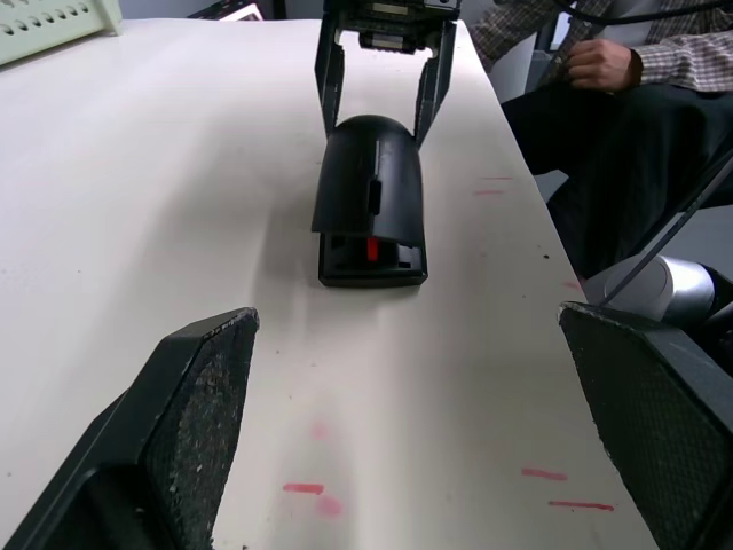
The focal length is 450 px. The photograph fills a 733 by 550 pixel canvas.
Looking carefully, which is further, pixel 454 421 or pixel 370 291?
pixel 370 291

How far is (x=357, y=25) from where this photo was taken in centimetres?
26.3

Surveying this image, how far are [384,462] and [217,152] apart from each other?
0.922 feet

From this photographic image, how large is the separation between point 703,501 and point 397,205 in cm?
17.8

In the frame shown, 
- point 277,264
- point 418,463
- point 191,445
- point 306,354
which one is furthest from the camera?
point 277,264

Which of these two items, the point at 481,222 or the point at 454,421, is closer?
the point at 454,421

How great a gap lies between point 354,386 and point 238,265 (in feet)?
0.34

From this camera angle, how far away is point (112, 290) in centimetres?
23.9

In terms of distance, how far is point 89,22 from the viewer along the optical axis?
63.4cm

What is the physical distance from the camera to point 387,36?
0.27 metres

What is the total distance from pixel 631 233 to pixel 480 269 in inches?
28.23

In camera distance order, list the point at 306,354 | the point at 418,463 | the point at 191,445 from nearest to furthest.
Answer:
the point at 191,445, the point at 418,463, the point at 306,354

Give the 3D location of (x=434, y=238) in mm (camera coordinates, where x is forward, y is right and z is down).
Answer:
(266, 39, -22)

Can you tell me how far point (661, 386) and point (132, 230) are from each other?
289 mm

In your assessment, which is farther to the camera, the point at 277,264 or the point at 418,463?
the point at 277,264

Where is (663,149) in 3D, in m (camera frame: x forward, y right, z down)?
(0.790, 0.521, -0.225)

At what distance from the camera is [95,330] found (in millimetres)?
217

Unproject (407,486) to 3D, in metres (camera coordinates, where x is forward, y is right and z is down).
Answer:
(0.158, 0.013, 0.074)

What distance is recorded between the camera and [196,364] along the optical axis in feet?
0.23

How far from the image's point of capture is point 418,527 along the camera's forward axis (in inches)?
5.82

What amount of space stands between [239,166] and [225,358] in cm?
28.0

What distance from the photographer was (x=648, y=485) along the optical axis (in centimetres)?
7.2

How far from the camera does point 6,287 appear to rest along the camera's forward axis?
24.4 cm
